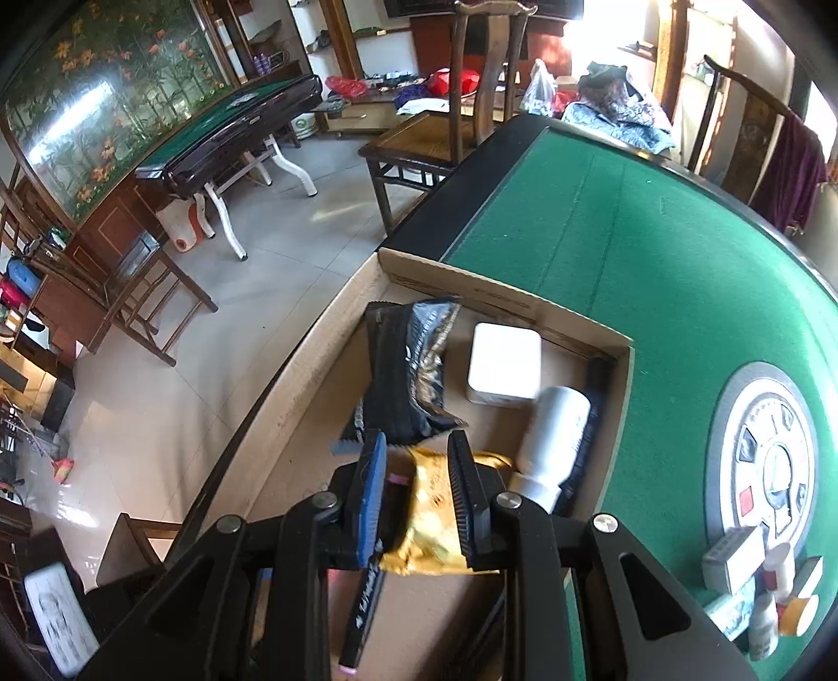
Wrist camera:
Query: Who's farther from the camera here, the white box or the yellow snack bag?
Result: the white box
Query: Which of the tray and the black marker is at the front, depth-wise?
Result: the black marker
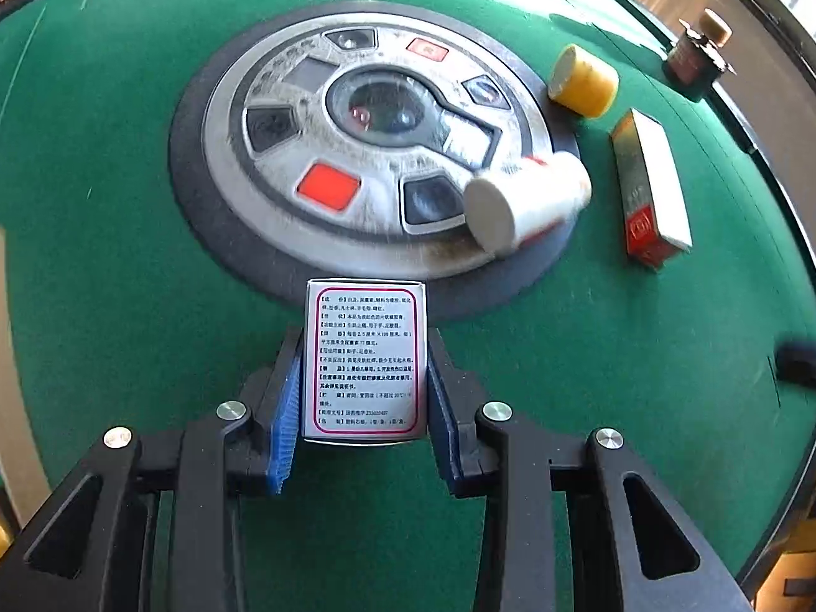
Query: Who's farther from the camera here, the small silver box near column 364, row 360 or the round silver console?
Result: the round silver console
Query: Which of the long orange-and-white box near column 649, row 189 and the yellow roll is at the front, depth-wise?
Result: the long orange-and-white box
